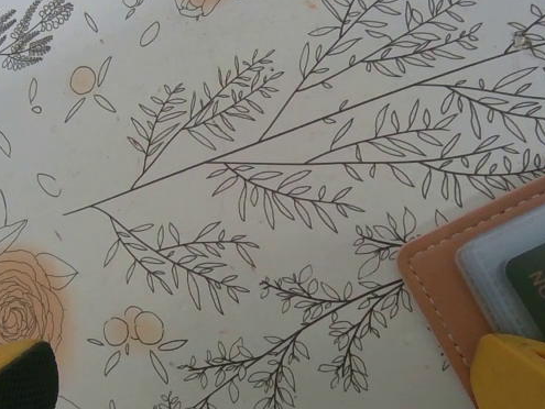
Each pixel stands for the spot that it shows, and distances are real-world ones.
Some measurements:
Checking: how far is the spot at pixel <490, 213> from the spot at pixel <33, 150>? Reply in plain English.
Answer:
The real-world distance between the spot at pixel <490, 213> and the spot at pixel <33, 150> is approximately 131 millimeters.
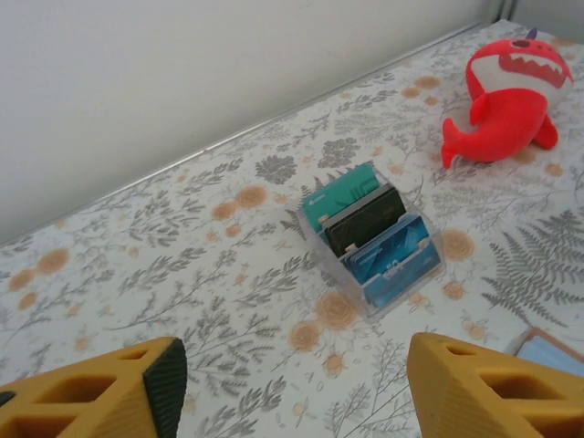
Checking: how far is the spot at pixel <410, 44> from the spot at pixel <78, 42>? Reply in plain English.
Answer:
The real-world distance between the spot at pixel <410, 44> and the spot at pixel <78, 42> is approximately 577 millimeters.
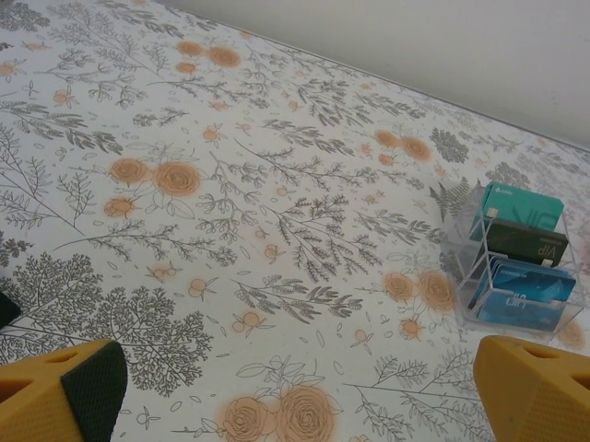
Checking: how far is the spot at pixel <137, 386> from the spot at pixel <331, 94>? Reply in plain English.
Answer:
The real-world distance between the spot at pixel <137, 386> and the spot at pixel <331, 94> is approximately 387 millimeters.
